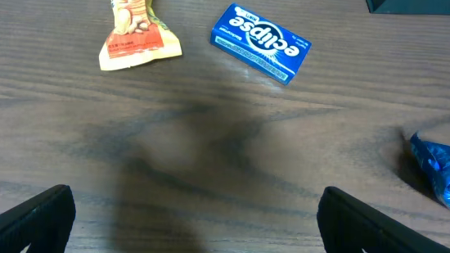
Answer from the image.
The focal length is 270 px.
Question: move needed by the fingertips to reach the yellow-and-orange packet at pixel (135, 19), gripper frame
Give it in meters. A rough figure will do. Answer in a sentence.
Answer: My fingers reach the yellow-and-orange packet at pixel (135, 19) once I move 0.05m to the left, 0.04m up and 0.15m forward.

